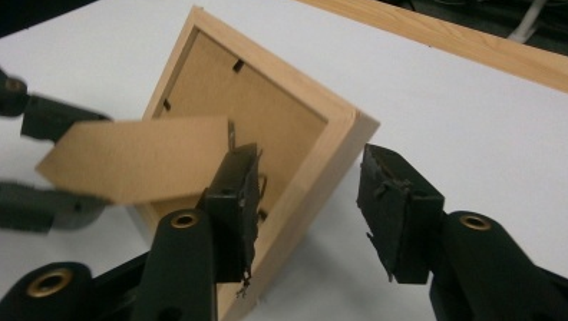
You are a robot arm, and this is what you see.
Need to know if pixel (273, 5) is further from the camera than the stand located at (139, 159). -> yes
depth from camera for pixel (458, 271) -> 60 mm
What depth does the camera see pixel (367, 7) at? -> 401 mm
